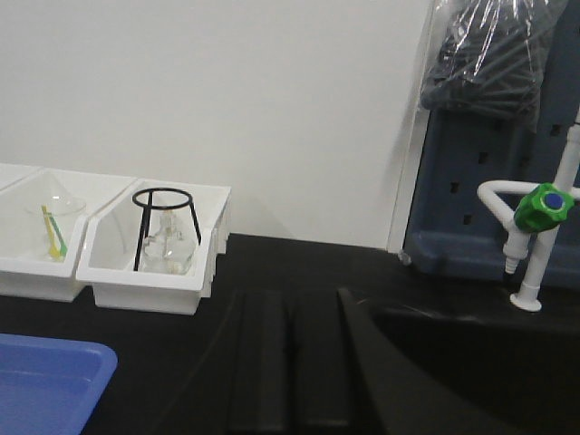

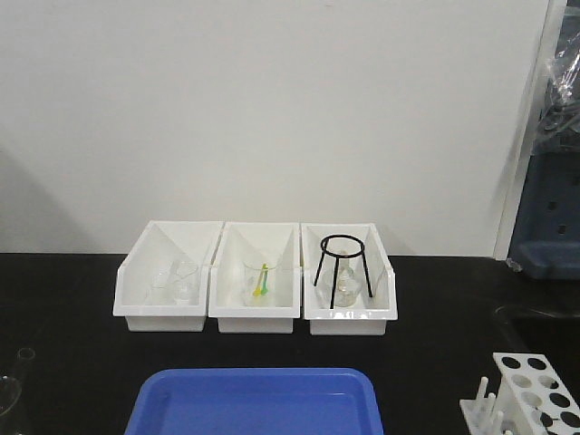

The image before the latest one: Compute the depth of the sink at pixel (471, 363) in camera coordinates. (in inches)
26.0 inches

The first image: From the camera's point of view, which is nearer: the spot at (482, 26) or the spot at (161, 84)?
the spot at (482, 26)

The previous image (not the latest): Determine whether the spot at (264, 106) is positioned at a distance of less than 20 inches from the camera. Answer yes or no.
no

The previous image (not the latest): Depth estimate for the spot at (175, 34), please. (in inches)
28.5 inches

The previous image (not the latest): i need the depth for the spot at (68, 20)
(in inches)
28.4 inches

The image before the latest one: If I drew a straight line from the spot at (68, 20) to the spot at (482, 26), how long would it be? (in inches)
24.8 inches

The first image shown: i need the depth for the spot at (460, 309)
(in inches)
26.2 inches

